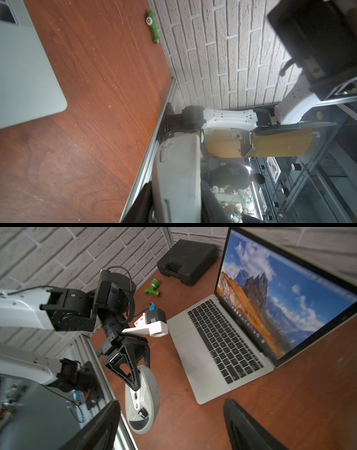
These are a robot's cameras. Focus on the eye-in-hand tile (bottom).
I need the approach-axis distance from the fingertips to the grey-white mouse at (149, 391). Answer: Still 9.1cm.
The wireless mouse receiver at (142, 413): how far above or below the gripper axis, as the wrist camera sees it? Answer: That's 11.1cm down, gripper frame.
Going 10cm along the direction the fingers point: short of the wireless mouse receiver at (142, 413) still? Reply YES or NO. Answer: NO
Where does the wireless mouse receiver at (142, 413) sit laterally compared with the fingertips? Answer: I'd say 5.0cm left.
